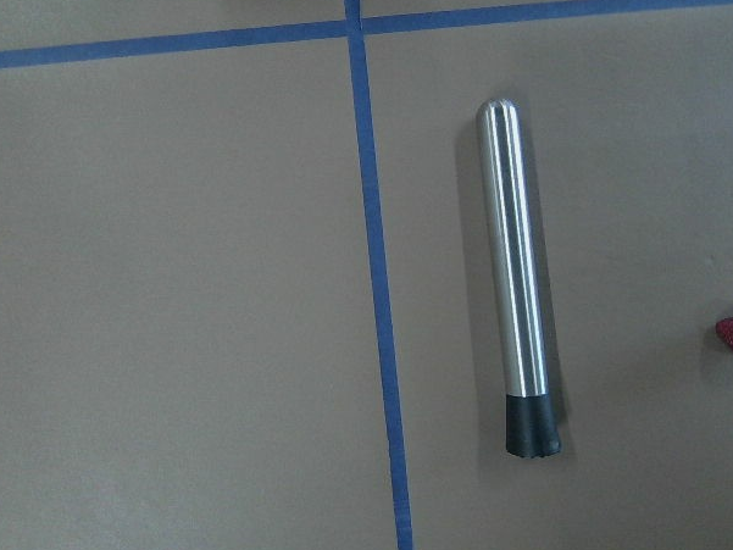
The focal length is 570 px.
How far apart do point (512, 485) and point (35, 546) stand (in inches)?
11.63

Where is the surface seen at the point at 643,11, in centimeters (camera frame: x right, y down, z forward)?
(16.7, -15.9, 34.0)

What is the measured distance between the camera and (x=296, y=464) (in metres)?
0.348

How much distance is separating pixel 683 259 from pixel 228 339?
0.283 metres

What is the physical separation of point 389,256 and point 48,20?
9.63 inches

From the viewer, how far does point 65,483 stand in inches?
13.62

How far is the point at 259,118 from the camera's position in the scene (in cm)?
33.9

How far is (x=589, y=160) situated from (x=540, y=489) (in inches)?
8.08

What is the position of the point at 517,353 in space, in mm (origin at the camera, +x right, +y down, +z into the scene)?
(88, 45, 328)

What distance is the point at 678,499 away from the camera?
352 millimetres

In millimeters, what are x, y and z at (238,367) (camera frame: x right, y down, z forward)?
(-78, 56, 345)

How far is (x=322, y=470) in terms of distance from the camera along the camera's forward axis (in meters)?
0.348

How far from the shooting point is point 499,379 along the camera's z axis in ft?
1.140

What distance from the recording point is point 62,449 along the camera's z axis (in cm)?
34.5

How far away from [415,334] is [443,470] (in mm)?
86

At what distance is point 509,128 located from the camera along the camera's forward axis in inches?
12.83

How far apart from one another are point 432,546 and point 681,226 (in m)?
0.251

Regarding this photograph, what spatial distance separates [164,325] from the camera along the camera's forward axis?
0.343 metres
